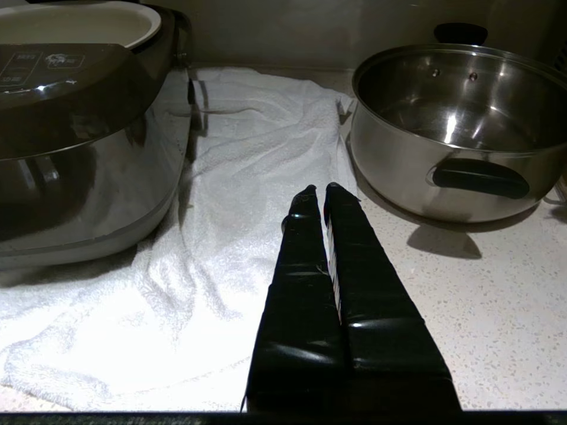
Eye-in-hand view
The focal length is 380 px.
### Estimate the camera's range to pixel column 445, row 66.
About 44.0 cm.

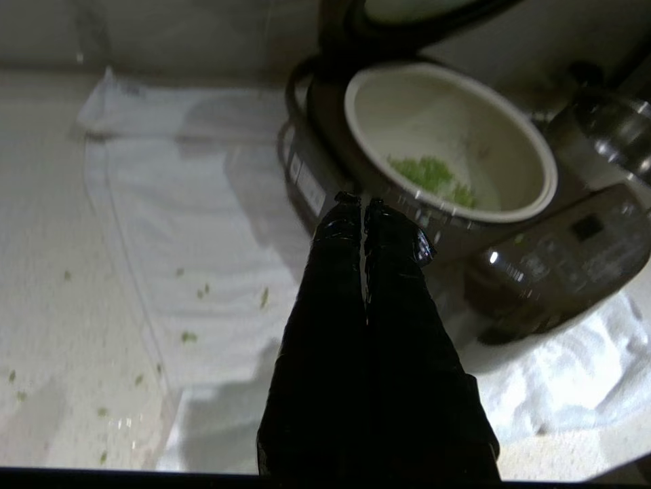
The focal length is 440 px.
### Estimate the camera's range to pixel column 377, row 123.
About 53.4 cm.

